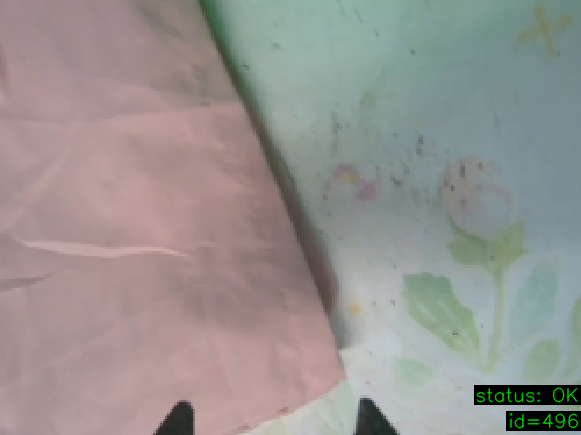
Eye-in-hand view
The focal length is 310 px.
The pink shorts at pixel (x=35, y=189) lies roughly 17.2 centimeters from the fingertips.
